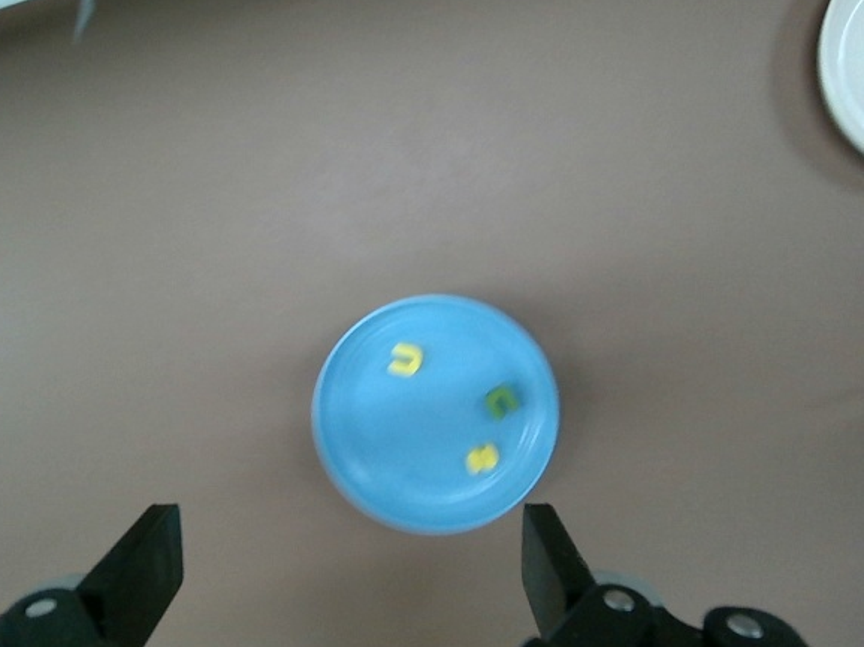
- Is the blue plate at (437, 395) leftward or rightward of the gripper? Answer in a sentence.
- To line up with the blue plate at (437, 395), the gripper must shift right.
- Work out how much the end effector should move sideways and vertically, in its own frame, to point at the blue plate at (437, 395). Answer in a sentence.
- In the gripper's frame, pointing the fingers straight at the blue plate at (437, 395) calls for a shift of 4.9 centimeters to the right and 4.8 centimeters down.
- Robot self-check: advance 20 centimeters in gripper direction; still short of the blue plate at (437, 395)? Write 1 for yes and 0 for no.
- 1
